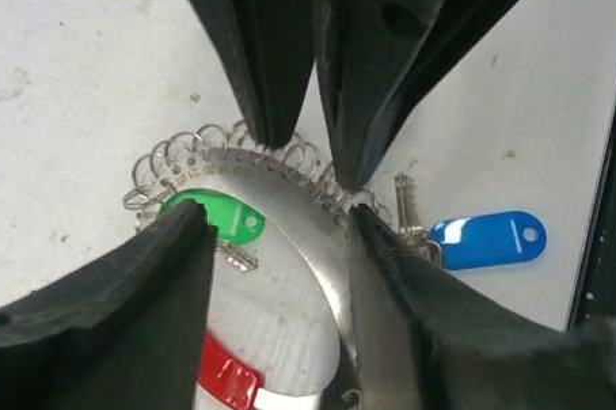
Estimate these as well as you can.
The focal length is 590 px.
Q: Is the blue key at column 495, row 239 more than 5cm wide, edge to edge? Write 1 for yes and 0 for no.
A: 0
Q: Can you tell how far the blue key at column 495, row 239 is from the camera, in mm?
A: 244
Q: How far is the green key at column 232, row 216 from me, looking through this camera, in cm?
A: 27.1
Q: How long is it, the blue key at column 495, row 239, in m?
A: 0.043
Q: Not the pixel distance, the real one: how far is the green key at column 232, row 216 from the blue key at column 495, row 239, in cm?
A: 11.6
